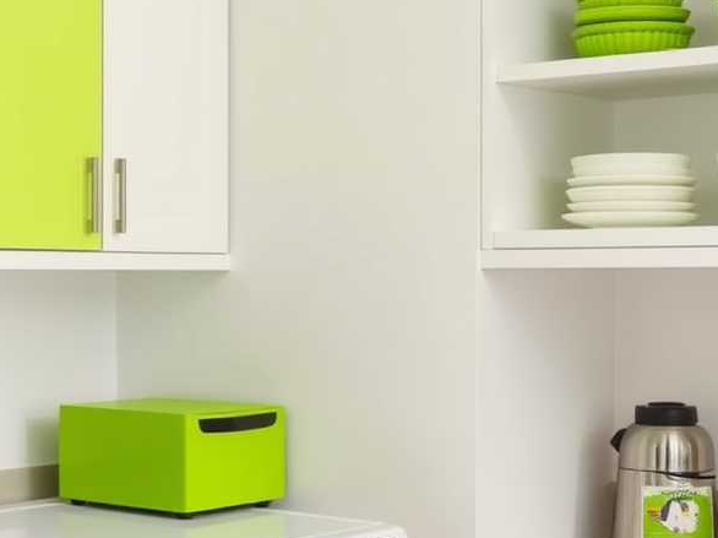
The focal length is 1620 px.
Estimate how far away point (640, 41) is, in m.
2.656
